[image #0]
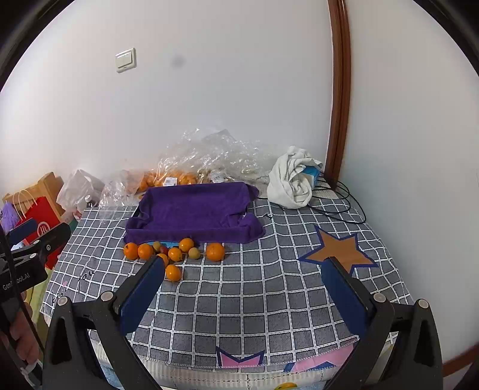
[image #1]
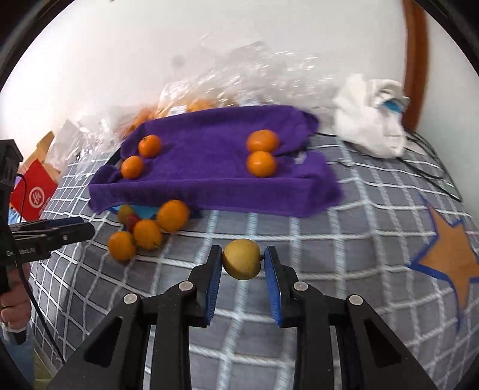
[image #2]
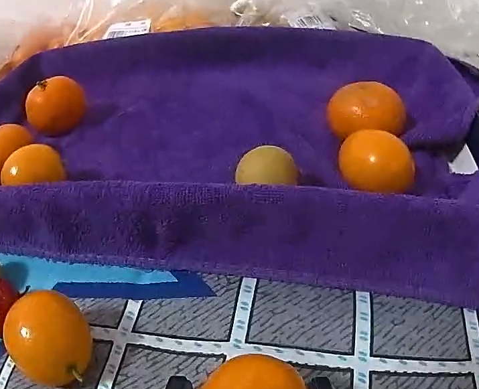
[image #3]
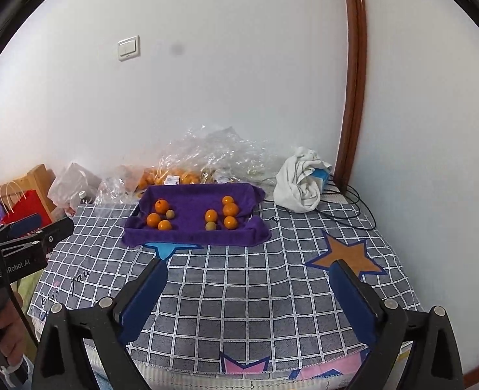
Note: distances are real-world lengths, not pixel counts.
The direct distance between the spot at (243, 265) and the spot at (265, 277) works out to 5.3 cm.
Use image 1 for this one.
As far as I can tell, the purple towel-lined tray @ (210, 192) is 19.0 cm from the camera.
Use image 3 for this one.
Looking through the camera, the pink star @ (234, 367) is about 22.7 cm away.
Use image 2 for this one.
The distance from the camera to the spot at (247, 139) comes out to 22.8 cm.
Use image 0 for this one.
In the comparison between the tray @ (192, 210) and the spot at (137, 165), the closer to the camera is the tray @ (192, 210).
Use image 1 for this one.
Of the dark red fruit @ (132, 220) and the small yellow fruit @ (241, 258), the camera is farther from the dark red fruit.
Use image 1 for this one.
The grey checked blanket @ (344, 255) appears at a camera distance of 14.6 cm.
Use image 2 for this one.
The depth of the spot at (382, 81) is 27.1 cm.
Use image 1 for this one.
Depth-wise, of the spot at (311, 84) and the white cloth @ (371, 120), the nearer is the white cloth @ (371, 120).
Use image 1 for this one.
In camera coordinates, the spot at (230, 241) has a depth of 17.6 cm.
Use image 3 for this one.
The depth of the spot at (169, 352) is 24.1 cm.
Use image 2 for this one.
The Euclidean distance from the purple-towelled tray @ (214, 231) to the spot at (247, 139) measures 9.3 cm.
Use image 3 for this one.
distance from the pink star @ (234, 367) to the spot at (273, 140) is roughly 68.6 cm
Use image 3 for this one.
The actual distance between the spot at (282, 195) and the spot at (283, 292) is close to 27.5 cm.
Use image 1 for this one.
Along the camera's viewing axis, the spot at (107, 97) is 42.5 cm out.
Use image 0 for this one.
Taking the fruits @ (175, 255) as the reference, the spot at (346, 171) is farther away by 26.3 cm.
